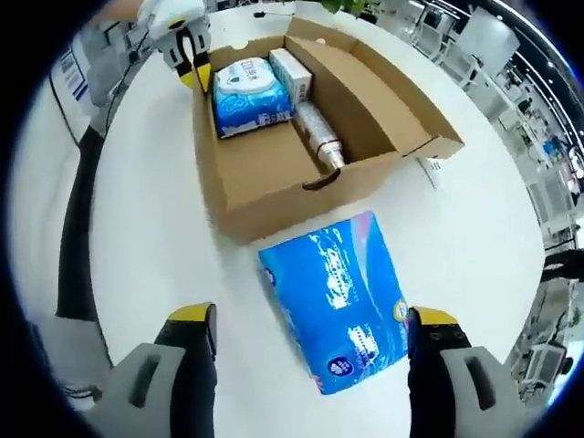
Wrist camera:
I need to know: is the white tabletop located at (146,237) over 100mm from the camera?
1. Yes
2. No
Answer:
1.
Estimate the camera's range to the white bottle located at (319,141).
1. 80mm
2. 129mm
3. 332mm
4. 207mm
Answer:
4.
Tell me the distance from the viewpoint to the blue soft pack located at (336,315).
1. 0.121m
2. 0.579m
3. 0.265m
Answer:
1.
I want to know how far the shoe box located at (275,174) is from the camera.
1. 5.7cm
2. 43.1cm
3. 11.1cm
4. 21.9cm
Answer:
4.
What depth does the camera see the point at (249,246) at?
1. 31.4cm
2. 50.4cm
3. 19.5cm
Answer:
3.
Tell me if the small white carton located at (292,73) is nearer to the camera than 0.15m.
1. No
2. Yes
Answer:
1.
